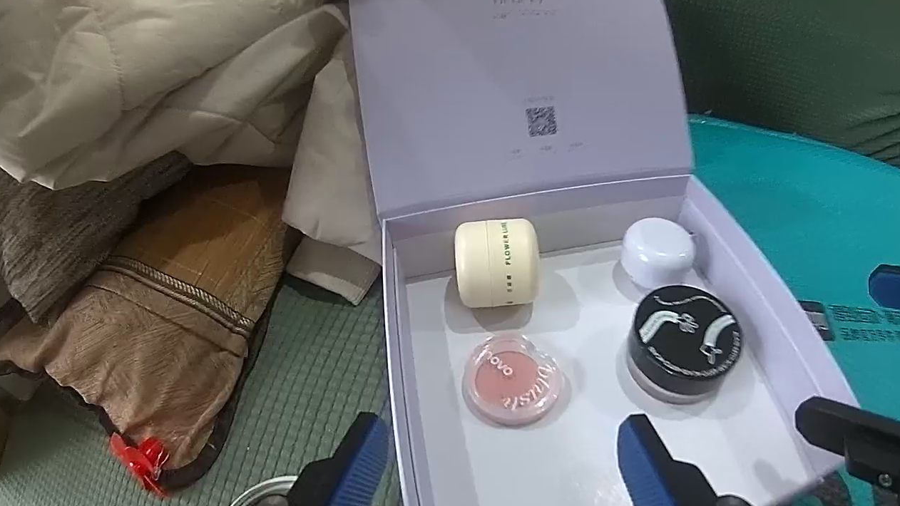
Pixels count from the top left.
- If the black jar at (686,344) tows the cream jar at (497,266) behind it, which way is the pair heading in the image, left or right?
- Right.
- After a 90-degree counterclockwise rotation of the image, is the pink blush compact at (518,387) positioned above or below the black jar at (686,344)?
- Below.
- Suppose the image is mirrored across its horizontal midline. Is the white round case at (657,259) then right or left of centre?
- Right.
